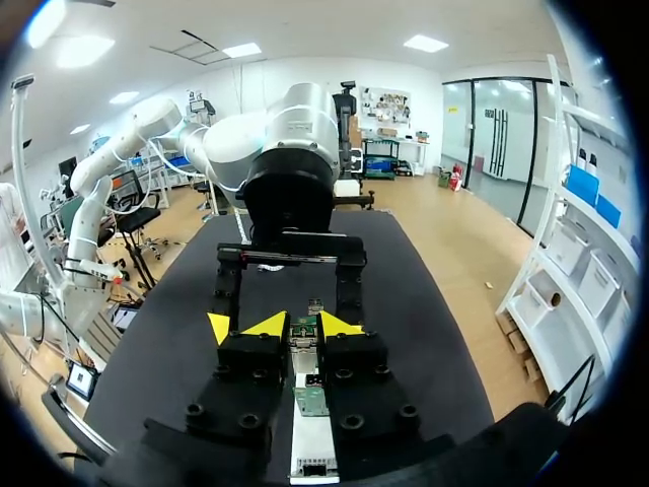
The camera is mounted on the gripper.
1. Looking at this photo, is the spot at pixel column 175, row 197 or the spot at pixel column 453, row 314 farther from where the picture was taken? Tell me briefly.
The spot at pixel column 175, row 197, I'd say.
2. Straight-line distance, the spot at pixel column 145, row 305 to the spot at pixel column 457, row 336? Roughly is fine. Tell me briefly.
Looks like 660 mm.
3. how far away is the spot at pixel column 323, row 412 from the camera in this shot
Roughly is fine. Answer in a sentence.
The depth is 178 mm.
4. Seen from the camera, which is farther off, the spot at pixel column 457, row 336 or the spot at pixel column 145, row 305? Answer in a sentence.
The spot at pixel column 145, row 305, it's more distant.
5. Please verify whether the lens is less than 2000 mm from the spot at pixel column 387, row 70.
No.
